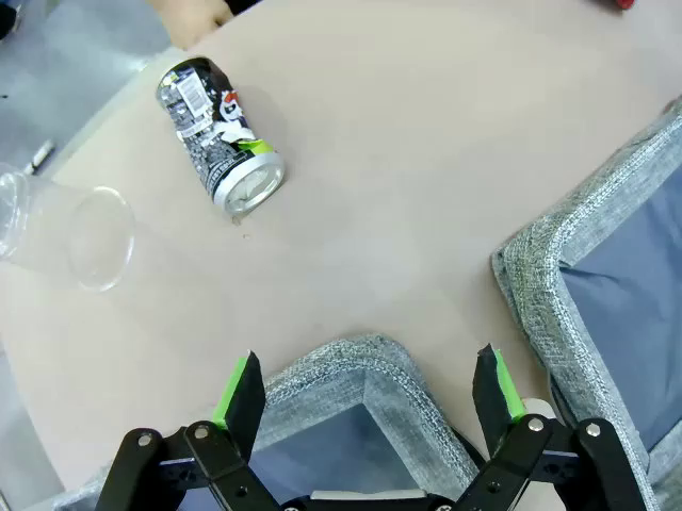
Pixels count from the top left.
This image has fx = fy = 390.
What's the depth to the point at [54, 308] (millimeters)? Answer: Maybe 283 mm.
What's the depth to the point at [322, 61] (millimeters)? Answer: Maybe 264 mm.
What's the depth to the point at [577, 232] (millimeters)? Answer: Maybe 144 mm.
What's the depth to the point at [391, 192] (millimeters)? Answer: Maybe 245 mm.
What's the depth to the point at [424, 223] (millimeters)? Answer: Maybe 240 mm.
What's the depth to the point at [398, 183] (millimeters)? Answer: Maybe 245 mm.
